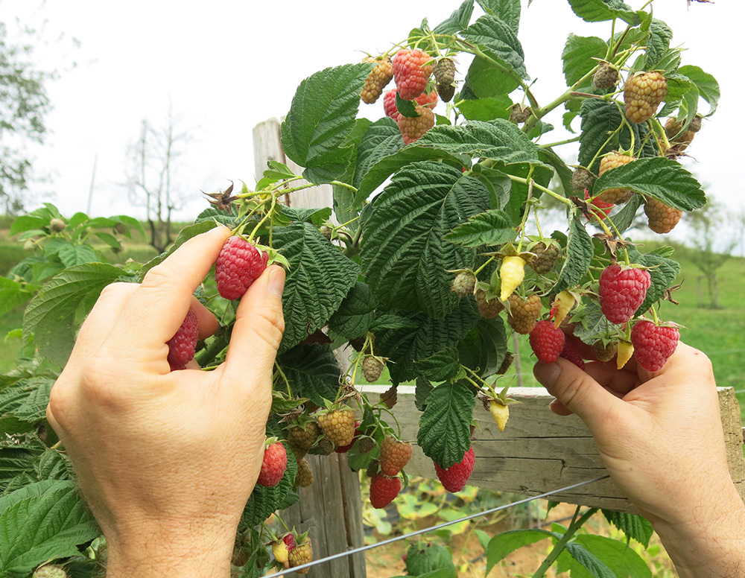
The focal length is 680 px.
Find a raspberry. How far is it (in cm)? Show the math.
Pixel: (238, 267)
Opposite edges: (225, 298), (249, 243)
Size in pixels = √((249 − 225)² + (298 − 243)²) = 60 px
True size ≈ 2.3 cm
Distance = focal length × true size ÷ size in pixels = 680 × 2.3 ÷ 60 = 26.1 cm
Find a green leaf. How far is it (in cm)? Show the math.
Pixel: (419, 237)
Opposite edges: (399, 308), (442, 164)
Size in pixels = √((442 − 399)² + (308 − 164)²) = 150 px
True size ≈ 5.9 cm
Distance = focal length × true size ÷ size in pixels = 680 × 5.9 ÷ 150 = 26.7 cm
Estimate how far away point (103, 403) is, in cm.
24.0
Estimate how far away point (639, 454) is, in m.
0.320
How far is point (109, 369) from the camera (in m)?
0.241
